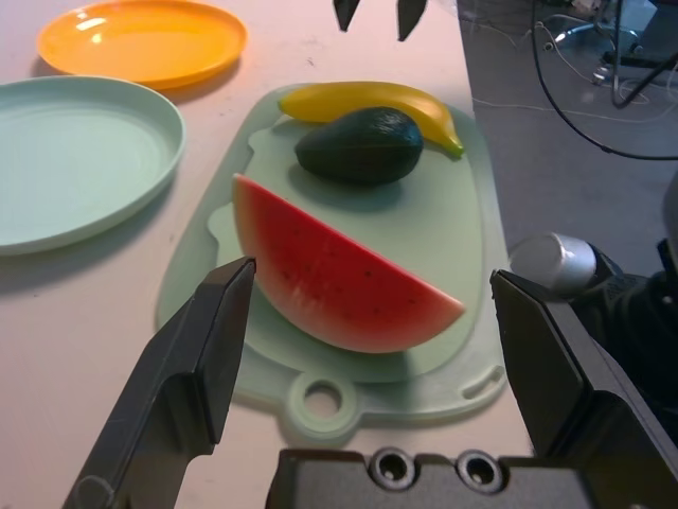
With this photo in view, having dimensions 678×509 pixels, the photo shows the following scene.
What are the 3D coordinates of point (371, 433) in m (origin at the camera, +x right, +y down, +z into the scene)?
(0.014, 0.078, 0.185)

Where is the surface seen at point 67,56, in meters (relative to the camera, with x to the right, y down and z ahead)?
(-0.247, -0.182, 0.377)

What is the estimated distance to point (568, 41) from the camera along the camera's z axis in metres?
2.556

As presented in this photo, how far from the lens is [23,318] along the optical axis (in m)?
0.216

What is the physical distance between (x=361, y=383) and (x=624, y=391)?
0.131 metres

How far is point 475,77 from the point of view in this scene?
86.50 inches

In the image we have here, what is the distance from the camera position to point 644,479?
0.227 ft

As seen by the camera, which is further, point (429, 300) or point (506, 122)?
point (506, 122)

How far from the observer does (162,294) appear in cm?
22.8

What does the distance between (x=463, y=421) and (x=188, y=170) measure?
243mm

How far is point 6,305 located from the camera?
0.221m

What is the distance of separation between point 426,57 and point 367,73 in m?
0.082

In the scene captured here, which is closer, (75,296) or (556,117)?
(75,296)

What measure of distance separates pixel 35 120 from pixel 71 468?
0.267 m

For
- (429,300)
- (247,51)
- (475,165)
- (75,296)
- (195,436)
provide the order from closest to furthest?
(195,436)
(429,300)
(75,296)
(475,165)
(247,51)

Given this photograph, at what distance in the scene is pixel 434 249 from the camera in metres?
0.260

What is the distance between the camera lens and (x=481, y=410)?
19.5 cm

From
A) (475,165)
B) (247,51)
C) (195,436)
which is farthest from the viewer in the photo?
(247,51)

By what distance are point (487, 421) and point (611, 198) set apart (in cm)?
172.3

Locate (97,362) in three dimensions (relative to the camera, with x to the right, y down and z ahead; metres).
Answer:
(-0.117, 0.051, 0.201)

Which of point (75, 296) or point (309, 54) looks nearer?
point (75, 296)

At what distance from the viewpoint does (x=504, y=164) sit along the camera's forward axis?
1.715 metres

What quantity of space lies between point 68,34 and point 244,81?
0.576ft
